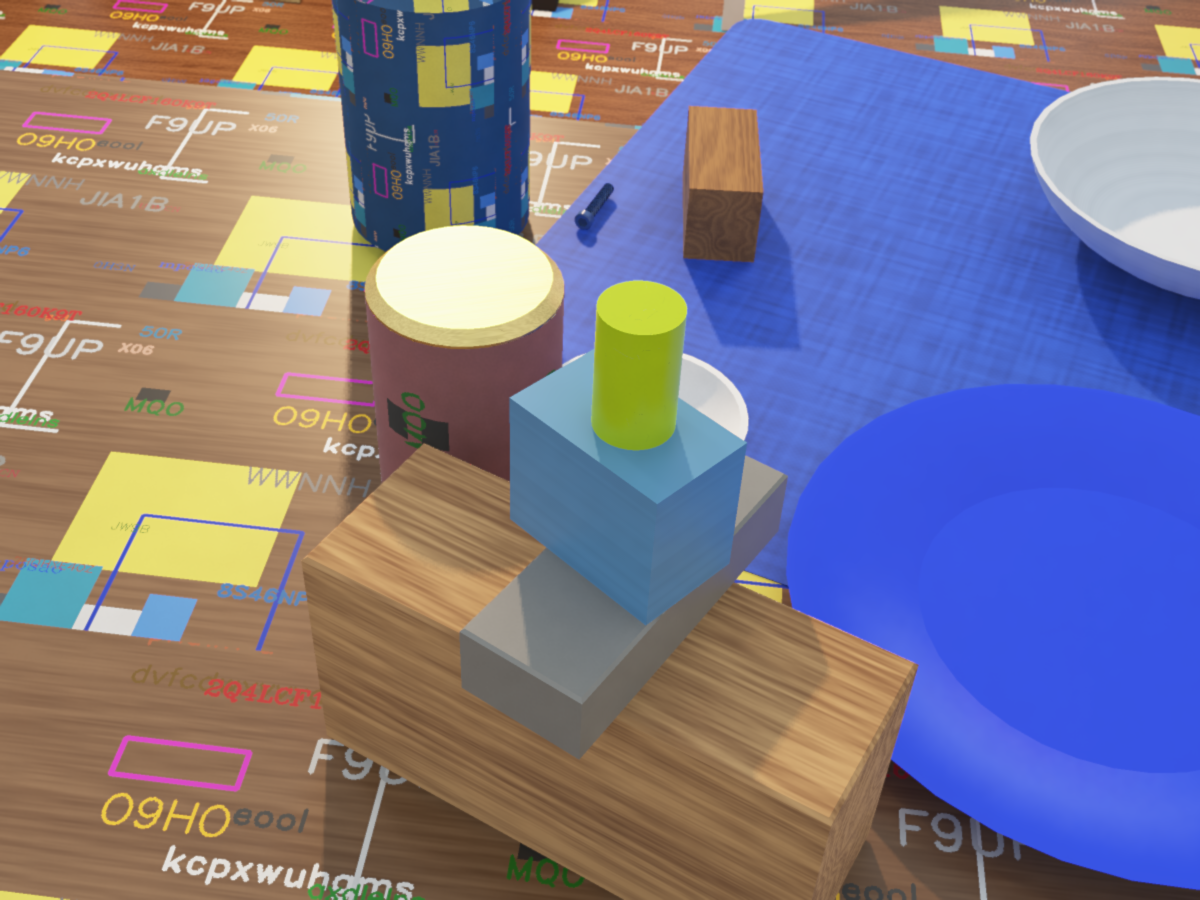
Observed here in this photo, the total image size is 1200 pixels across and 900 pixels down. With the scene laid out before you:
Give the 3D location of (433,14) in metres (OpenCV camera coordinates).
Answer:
(-0.069, -0.181, 0.594)

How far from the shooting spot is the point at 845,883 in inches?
17.64

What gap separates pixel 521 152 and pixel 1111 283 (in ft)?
0.962

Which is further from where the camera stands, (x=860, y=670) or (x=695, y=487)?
(x=860, y=670)

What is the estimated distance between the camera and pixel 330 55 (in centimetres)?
237.4

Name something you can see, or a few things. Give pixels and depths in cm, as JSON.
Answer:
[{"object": "block", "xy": [721, 184], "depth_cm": 67.4}, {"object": "bolt", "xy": [593, 208], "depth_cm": 71.4}]

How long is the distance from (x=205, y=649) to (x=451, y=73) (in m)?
0.267

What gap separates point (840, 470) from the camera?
0.566 m

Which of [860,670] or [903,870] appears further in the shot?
[903,870]

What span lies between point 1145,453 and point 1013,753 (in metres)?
0.173

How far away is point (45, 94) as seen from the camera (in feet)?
2.593

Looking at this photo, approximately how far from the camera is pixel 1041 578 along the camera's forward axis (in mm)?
542

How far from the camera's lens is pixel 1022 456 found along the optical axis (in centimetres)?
58.6

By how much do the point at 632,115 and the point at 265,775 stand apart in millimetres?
1915

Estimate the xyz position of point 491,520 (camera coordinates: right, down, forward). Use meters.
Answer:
(-0.033, 0.022, 0.436)

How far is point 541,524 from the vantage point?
15.33 inches

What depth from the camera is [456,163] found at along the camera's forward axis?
64.4cm
